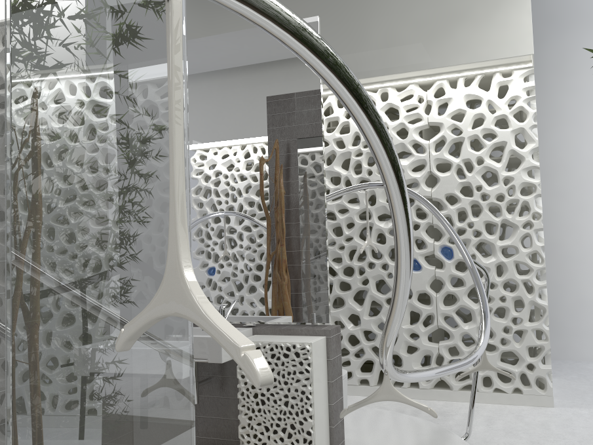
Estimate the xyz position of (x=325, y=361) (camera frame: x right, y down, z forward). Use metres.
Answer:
(0.18, 0.84, 3.50)

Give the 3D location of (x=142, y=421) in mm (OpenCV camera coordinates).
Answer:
(-486, 629, 1858)

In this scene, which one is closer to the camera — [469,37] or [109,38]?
[109,38]

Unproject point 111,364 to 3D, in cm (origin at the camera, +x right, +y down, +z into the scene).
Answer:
(-55, 42, 174)

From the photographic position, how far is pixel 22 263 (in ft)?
4.79

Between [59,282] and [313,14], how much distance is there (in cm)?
483

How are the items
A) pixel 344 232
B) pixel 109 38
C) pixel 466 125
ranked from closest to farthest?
pixel 109 38, pixel 466 125, pixel 344 232

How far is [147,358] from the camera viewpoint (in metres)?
1.90

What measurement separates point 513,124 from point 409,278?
3997 millimetres

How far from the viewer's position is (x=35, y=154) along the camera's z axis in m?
1.51

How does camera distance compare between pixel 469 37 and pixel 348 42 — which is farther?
pixel 348 42

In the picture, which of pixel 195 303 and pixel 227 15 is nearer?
pixel 195 303

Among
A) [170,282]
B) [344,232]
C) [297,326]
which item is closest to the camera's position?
[170,282]

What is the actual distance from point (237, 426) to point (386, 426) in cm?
122

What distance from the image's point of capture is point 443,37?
5.26 meters

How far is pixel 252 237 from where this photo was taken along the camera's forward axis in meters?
3.88

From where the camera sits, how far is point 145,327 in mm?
938

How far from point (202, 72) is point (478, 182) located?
2.86m

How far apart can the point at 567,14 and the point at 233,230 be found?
5.82 meters

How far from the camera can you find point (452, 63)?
5.23 meters

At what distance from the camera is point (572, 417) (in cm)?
486

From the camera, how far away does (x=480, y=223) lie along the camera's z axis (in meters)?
5.47

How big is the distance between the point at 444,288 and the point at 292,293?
7.67 feet
